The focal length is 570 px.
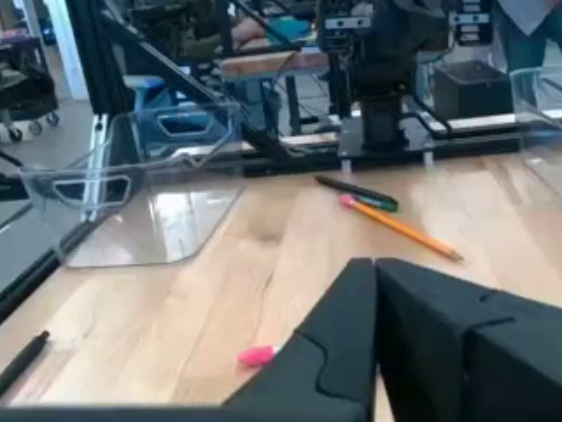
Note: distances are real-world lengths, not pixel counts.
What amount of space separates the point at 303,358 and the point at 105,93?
0.751m

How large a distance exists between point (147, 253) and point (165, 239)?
26mm

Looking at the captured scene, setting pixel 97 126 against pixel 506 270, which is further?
pixel 97 126

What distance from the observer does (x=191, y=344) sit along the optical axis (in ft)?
1.432

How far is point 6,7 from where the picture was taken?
451.9 centimetres

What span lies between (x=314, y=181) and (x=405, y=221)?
0.183 m

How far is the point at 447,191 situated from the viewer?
0.635 metres

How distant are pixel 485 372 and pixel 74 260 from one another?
57.9 cm

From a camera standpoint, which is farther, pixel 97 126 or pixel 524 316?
pixel 97 126

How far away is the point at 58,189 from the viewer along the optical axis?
551mm

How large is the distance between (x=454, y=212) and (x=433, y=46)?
17.1cm

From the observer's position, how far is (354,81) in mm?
715

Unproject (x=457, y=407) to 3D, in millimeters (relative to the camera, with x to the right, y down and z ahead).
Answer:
(21, 23, 65)

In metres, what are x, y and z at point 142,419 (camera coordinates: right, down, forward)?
(-0.008, 0.013, 0.036)

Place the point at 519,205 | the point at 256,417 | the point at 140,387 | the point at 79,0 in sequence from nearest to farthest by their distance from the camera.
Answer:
1. the point at 256,417
2. the point at 140,387
3. the point at 519,205
4. the point at 79,0

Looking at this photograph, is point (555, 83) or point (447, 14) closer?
point (447, 14)

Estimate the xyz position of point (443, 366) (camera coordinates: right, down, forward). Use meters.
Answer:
(0.020, 0.019, 0.068)

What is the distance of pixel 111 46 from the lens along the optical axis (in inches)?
29.33

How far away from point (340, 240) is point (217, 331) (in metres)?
0.171

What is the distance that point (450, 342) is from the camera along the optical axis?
0.216ft

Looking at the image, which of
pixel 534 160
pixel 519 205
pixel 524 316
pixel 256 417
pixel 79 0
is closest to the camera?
pixel 256 417

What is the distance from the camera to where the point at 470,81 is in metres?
2.428

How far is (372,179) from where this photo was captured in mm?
707
